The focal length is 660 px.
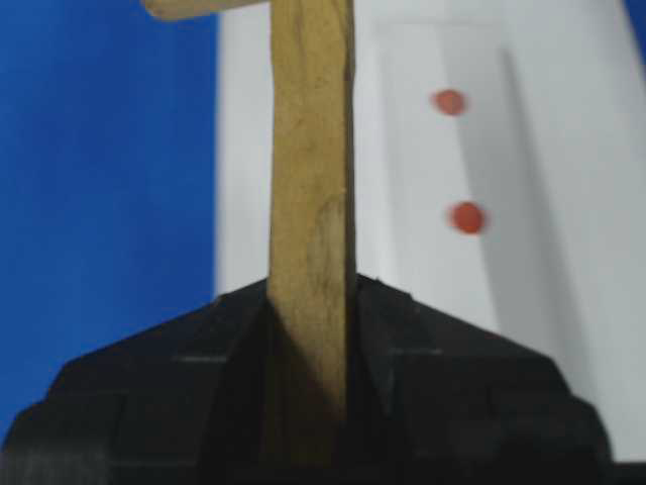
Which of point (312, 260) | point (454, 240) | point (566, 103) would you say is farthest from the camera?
point (566, 103)

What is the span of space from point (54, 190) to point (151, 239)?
0.056 metres

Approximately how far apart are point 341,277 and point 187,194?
200mm

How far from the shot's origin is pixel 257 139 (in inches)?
12.78

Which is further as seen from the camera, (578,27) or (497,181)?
(578,27)

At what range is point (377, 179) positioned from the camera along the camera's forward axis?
316 millimetres

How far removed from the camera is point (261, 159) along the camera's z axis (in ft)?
1.051

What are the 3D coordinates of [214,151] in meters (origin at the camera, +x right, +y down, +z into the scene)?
(-0.051, -0.050, 0.322)

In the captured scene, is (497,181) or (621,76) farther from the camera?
(621,76)

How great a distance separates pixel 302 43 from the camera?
13.8 cm

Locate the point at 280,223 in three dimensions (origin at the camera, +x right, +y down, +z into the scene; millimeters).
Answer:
(-8, -6, 133)

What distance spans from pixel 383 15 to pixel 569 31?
0.102m

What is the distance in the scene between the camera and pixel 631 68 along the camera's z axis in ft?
1.136

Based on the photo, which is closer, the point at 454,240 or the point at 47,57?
the point at 454,240

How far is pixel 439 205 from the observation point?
287mm

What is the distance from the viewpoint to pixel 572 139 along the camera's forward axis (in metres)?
0.327

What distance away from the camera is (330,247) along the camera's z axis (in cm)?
12.8

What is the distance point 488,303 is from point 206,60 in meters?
0.192

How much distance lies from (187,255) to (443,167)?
12.3 centimetres

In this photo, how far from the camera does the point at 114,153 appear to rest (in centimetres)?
32.2

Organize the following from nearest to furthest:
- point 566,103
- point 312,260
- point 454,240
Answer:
1. point 312,260
2. point 454,240
3. point 566,103

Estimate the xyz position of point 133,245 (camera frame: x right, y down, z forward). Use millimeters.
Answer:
(-85, -3, 302)

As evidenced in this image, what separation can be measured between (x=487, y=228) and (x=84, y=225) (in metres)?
0.183
